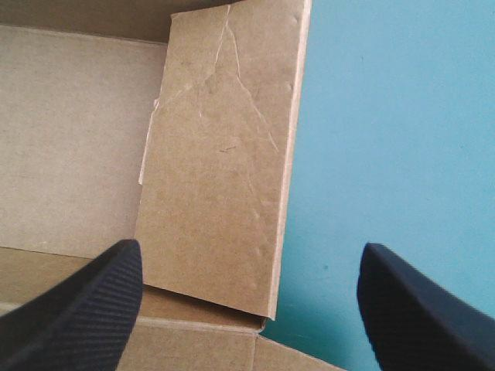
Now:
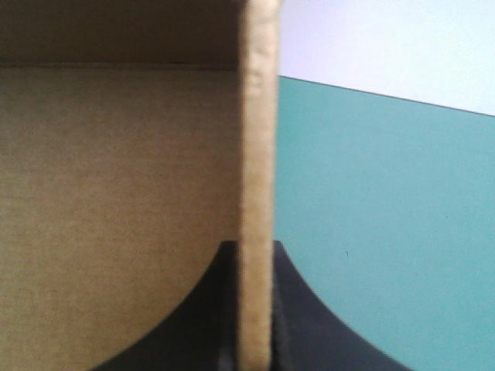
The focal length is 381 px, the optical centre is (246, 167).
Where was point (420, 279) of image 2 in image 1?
[443, 91]
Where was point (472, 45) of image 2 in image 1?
out of view
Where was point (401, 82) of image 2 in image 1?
out of view
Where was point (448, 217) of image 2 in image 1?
[486, 14]
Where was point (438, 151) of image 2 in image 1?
out of view
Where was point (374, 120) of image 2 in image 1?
out of view
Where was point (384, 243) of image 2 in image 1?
[402, 46]
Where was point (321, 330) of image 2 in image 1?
on the gripper
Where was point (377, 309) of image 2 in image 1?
[386, 128]
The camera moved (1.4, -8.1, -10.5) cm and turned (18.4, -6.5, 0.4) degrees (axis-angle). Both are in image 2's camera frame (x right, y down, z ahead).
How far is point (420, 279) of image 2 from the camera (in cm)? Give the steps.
In image 1: (443, 91)
Lens distortion: small
With the camera's turn undone = (443, 91) rotated by (-18.4, 6.5, -0.4) degrees = (498, 212)
Parallax in x = 498 - 420 = 78 px
Pixels from centre = 498 - 246 = 252 px
Depth = (focal length * move right - pixels from centre * move ahead) / parallax = (381 * 1.4 - 252 * (-10.5)) / 78 = (533.4 - (-2646)) / 78 = 3179.4 / 78 = 40.8 cm
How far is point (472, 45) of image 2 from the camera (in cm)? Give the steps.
In image 1: out of view, so can't triangulate
Depth by eye ~ 49.9 cm
